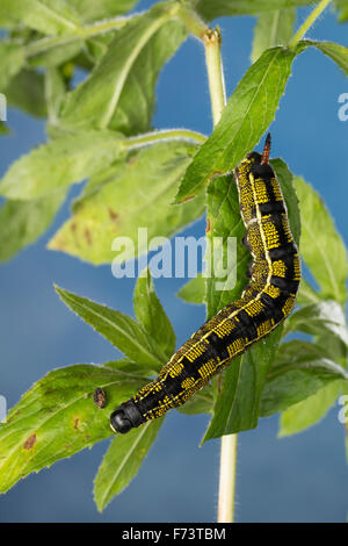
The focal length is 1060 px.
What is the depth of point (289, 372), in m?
0.194
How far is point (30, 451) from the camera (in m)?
0.172
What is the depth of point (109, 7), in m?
0.282
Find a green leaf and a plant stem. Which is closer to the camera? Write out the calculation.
Green leaf: at (130, 207), depth ≈ 24.4 cm
Plant stem: at (217, 112), depth ≈ 18.8 cm
Depths: 18.8 < 24.4
Closer: plant stem
